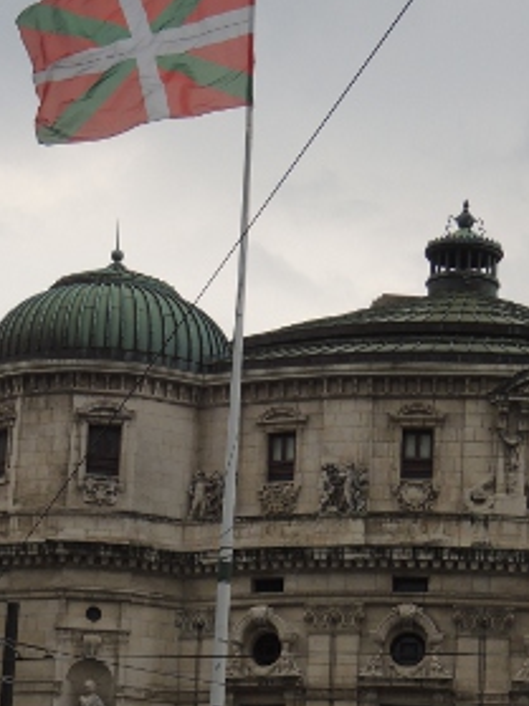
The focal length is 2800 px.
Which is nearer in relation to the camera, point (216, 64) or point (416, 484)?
point (216, 64)

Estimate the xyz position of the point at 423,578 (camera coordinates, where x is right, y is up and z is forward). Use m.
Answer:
(4.40, -6.21, 77.28)

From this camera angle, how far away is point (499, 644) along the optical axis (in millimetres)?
76608

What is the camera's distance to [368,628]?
7720 centimetres

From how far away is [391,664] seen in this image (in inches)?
3020

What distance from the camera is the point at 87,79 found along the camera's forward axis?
1955 inches

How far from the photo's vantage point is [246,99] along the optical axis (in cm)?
4966

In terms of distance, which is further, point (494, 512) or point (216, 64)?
point (494, 512)

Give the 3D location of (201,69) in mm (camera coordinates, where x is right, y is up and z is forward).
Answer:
(-1119, 5007, 49622)

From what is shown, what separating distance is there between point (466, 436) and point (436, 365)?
7.10 ft

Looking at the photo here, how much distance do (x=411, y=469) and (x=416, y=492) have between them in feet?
2.54

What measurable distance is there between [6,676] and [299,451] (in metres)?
22.8

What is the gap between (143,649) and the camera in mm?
78944

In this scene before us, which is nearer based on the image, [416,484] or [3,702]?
[3,702]

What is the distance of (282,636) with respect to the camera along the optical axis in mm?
77380

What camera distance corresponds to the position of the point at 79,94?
4974 centimetres

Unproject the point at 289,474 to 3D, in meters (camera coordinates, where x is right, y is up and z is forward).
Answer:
(0.72, -3.46, 79.87)

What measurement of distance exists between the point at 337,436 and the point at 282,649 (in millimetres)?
6304

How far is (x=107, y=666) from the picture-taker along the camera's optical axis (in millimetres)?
78343

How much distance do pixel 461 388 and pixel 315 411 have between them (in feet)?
13.8

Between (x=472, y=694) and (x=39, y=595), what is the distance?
12.6 metres
